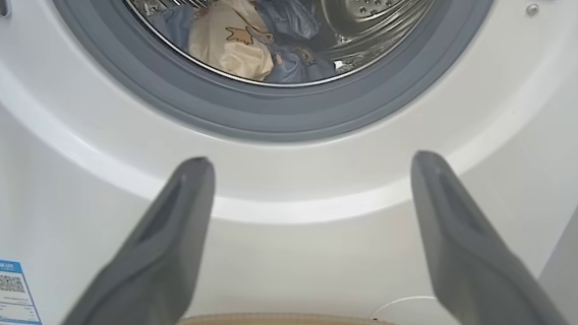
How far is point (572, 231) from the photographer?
0.761 meters

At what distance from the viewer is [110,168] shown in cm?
42.4

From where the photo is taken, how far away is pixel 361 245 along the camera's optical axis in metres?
0.460

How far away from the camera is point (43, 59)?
1.194 ft

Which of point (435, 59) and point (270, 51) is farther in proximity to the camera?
point (270, 51)

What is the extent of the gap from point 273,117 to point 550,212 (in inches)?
9.81

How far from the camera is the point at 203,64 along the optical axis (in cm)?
45.6

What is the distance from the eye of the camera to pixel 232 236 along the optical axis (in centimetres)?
46.0

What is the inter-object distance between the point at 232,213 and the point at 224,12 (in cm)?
21.2

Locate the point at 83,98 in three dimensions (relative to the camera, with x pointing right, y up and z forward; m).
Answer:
(-0.155, 0.049, 0.386)

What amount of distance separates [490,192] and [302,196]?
158 mm

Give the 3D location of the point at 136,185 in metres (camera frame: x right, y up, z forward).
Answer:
(-0.125, -0.018, 0.432)

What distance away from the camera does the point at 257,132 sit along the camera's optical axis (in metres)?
0.410

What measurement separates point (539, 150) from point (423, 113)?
3.74 inches

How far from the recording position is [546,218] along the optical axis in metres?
0.427

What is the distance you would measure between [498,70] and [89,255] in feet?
1.286

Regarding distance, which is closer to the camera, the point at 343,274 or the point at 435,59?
the point at 435,59

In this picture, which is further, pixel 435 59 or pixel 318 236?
pixel 318 236

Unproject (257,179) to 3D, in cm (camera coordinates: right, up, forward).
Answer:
(-2.5, -1.4, 43.7)

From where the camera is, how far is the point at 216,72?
45.5cm

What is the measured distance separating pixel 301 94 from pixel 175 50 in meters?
0.120
